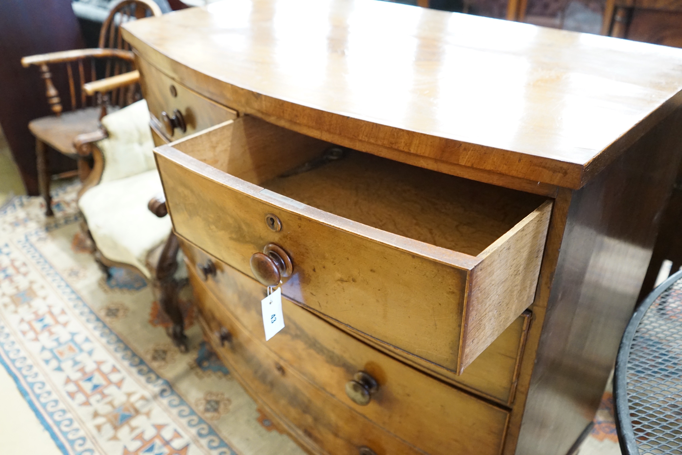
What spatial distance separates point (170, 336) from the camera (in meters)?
1.35

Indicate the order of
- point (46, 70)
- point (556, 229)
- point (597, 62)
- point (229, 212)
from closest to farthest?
point (556, 229), point (229, 212), point (597, 62), point (46, 70)

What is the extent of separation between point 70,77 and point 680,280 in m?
2.01

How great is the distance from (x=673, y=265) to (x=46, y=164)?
6.83 feet

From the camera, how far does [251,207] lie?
0.55m

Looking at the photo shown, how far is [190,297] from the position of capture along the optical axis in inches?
63.0

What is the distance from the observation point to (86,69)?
222cm

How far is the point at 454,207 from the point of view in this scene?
68cm

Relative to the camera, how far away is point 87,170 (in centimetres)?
165

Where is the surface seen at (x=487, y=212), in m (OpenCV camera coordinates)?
(0.19, -0.02, 0.66)

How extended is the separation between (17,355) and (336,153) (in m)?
1.13

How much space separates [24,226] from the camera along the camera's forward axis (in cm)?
197

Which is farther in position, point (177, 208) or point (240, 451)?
point (240, 451)

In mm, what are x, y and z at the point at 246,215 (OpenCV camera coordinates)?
(-106, -14, 566)

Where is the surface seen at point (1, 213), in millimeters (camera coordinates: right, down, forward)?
(-1381, -57, 2055)

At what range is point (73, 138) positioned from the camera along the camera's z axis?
5.79 feet

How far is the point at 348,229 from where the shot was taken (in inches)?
18.5

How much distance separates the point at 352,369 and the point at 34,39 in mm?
2035

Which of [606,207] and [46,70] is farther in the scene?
[46,70]

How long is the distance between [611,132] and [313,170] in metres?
0.44

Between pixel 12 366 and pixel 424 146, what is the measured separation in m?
1.36

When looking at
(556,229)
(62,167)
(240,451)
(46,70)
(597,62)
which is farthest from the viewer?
(62,167)

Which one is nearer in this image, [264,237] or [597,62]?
[264,237]
